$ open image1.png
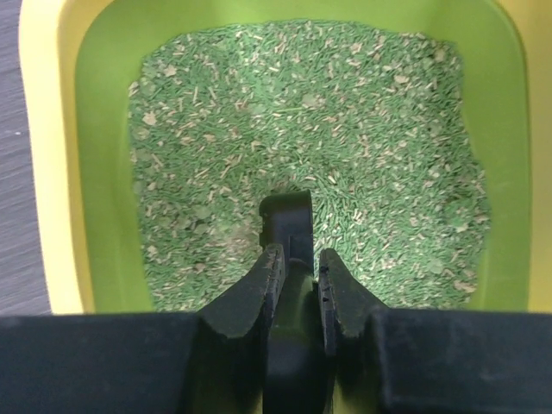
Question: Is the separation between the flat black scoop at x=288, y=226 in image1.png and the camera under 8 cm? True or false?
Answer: false

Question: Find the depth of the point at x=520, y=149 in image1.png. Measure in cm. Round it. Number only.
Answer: 23

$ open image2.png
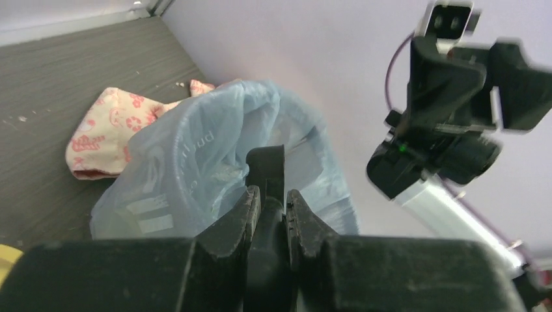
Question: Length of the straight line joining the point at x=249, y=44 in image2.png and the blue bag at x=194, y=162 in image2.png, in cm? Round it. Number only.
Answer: 49

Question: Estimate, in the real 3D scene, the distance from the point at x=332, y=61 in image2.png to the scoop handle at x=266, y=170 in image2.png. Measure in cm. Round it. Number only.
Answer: 51

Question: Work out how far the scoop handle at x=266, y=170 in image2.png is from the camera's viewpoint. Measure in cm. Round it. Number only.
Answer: 18

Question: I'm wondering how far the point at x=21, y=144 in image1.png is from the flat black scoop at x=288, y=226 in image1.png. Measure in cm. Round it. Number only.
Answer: 22

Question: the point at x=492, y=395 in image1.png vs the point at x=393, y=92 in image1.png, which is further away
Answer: point at x=393, y=92 in image1.png

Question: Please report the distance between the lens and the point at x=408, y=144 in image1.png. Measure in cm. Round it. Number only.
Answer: 28

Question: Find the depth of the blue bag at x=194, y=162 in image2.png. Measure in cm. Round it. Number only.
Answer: 26

